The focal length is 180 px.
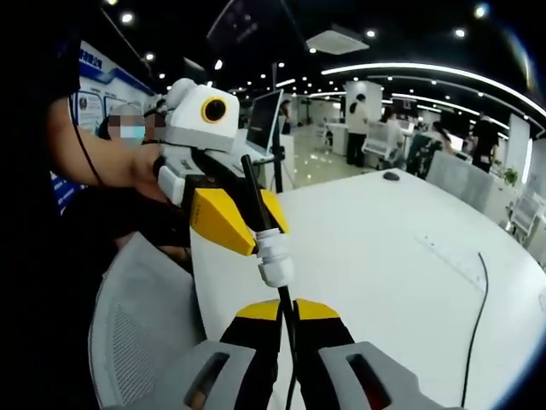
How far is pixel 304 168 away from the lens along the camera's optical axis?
329.4 centimetres

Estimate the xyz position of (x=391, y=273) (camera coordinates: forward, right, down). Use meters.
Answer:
(0.334, 0.246, 0.137)

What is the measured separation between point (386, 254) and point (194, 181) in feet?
1.45

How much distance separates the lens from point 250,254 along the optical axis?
0.309 ft

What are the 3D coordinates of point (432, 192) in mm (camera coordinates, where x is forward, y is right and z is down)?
(683, 782, -102)

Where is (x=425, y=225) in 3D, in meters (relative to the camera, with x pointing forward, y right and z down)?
(0.465, 0.486, 0.046)

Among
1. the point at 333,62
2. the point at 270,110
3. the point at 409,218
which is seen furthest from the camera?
the point at 333,62

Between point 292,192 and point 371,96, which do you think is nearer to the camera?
point 292,192

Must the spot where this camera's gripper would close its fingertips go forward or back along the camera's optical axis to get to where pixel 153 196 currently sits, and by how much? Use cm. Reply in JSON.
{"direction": "forward", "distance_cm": 6.6}

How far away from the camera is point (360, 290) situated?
0.31m

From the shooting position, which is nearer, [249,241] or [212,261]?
[249,241]

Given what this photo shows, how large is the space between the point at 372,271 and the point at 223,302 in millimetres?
318

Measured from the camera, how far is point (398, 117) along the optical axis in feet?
8.68

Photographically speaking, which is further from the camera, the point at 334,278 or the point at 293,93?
the point at 293,93

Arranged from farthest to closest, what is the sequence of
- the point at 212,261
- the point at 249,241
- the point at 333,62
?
the point at 333,62 > the point at 212,261 > the point at 249,241

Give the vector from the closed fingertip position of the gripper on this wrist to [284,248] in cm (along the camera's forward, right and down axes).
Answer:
(-3.0, -0.2, -4.2)

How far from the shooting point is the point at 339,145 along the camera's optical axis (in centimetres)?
385.8

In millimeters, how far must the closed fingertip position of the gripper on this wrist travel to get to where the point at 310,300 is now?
212

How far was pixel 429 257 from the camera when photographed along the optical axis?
0.35 metres

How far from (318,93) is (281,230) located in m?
6.46

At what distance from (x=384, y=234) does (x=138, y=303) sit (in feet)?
1.91

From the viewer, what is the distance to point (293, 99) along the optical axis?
511.3cm

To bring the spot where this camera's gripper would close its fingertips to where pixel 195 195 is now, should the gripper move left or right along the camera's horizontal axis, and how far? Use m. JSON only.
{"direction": "left", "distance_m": 0.055}

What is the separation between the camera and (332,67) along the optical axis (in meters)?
4.00

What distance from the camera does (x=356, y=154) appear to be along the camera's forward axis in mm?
3197

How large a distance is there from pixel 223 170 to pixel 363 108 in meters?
3.42

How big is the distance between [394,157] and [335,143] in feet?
5.90
